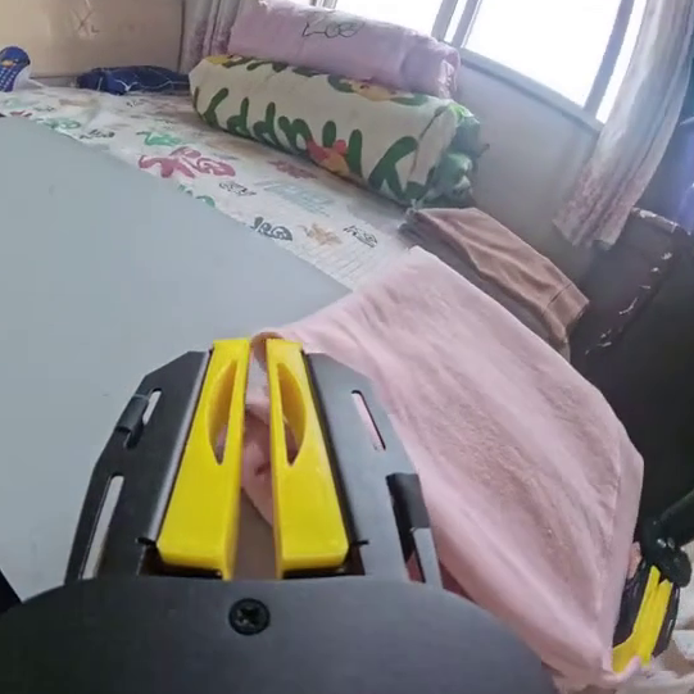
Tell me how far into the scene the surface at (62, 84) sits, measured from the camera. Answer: 116.7cm
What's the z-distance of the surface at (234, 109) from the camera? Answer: 108.5cm
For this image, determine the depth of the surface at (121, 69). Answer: 128.3cm
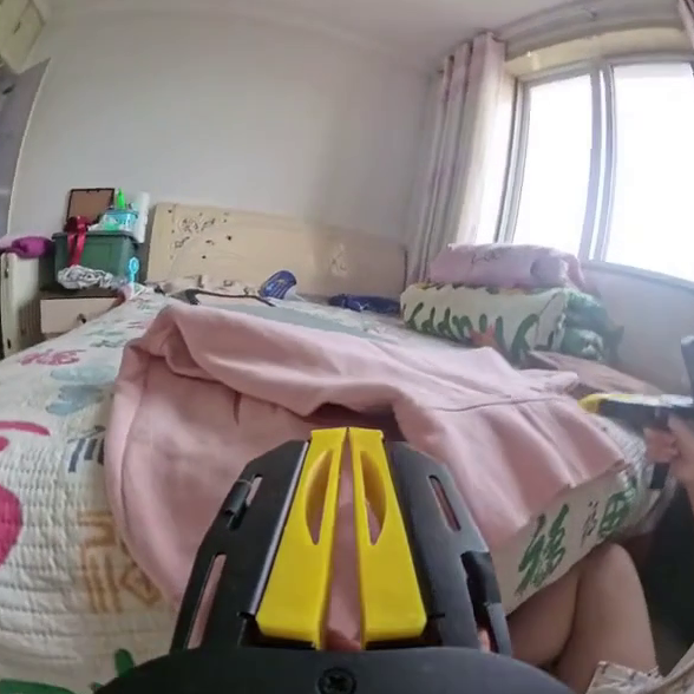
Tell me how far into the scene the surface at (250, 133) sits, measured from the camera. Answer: 250.6cm
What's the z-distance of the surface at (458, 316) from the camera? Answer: 155.7cm
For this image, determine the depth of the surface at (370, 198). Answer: 301.8cm
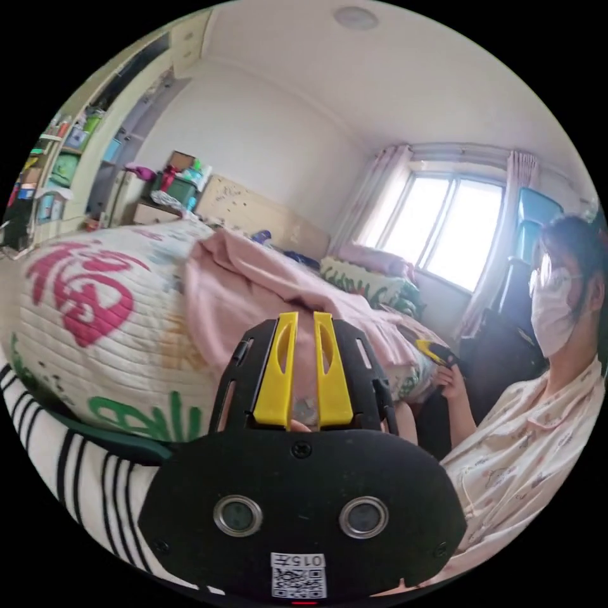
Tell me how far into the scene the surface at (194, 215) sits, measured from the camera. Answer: 163.7cm
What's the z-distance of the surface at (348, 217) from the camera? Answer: 269.6cm
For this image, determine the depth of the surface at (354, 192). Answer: 274.6cm
